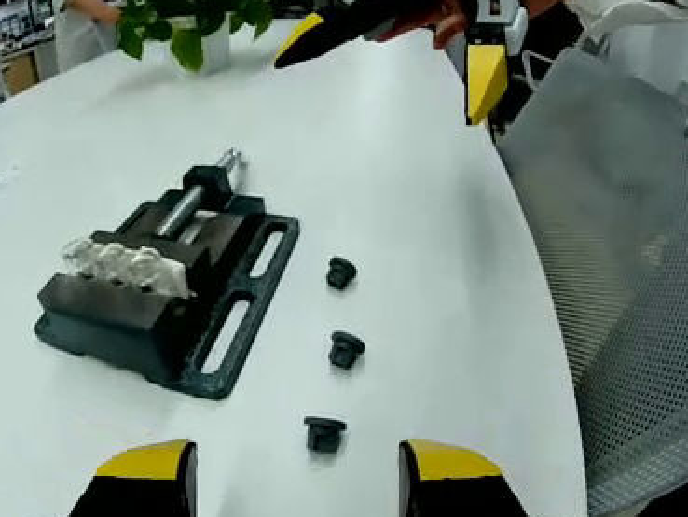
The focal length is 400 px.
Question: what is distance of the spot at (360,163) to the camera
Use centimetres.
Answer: around 39.2 cm

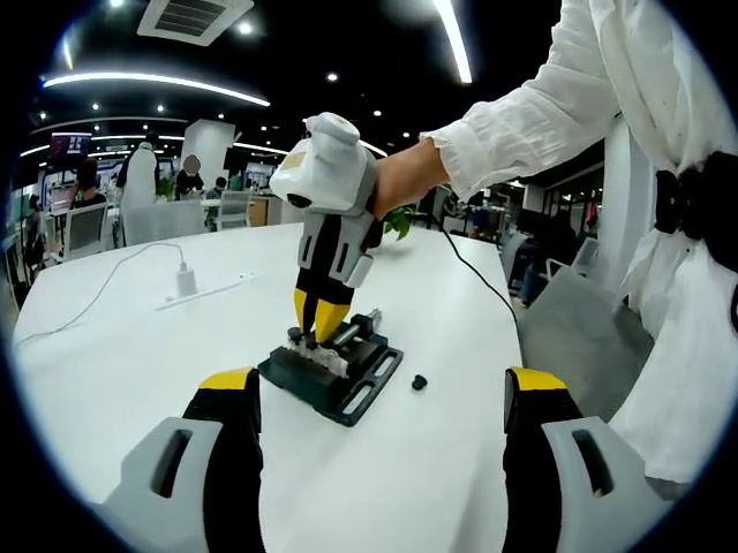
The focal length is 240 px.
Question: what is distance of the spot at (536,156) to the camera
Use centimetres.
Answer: around 18.6 cm

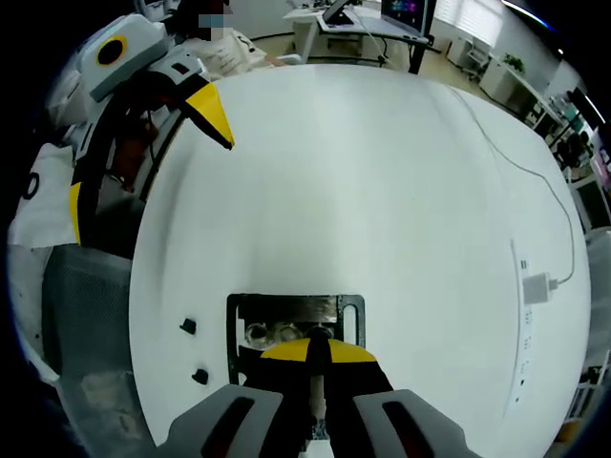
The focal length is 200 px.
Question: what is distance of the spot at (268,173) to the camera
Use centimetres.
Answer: around 24.1 cm

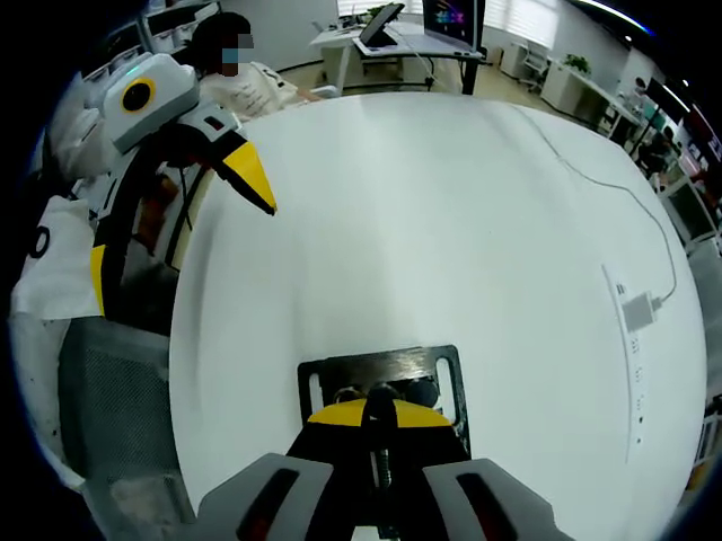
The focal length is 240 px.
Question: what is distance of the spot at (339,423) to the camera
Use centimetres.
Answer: around 8.4 cm

